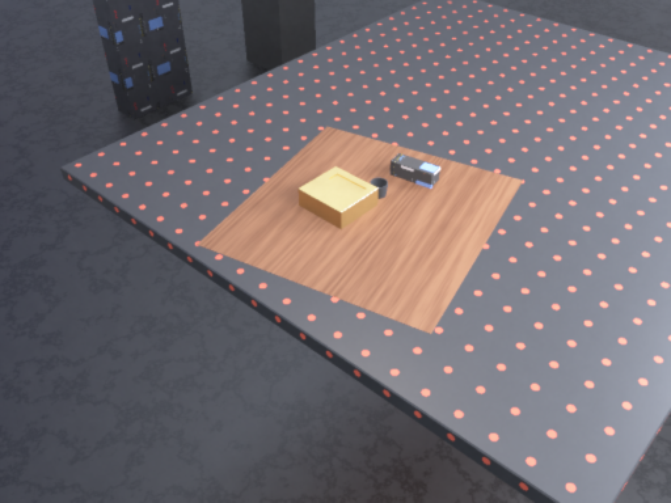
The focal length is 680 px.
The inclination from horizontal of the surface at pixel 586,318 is 0°.
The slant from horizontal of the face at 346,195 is 3°.
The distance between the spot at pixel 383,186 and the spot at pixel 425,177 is 7.8 cm.
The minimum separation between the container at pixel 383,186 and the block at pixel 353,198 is 0.9 cm.
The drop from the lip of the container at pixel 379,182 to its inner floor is 2.2 cm.
